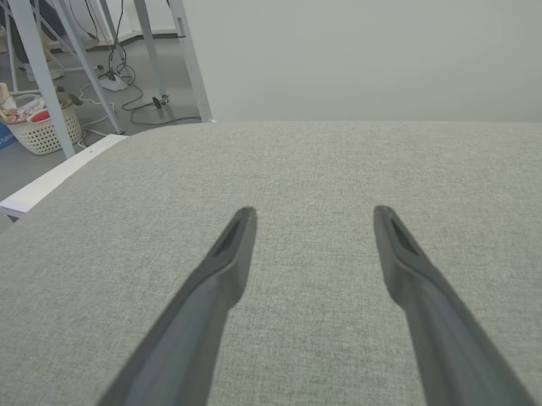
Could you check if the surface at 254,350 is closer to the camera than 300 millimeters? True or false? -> true
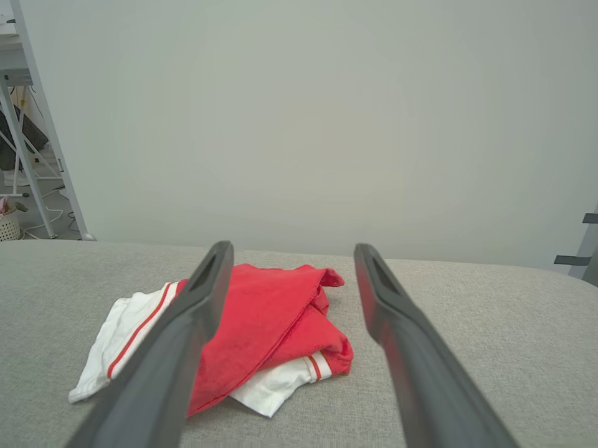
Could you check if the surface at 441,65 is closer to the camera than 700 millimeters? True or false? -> true
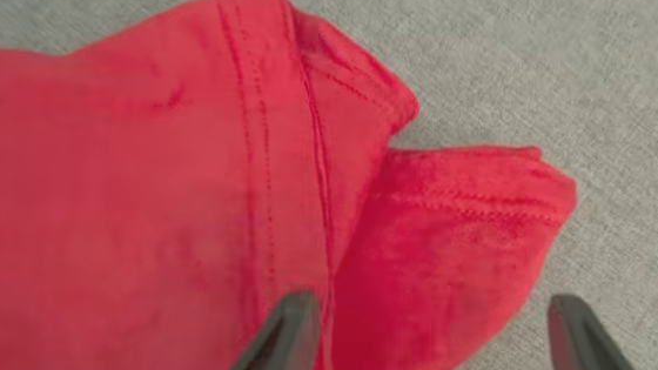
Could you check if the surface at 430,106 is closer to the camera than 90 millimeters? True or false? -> false
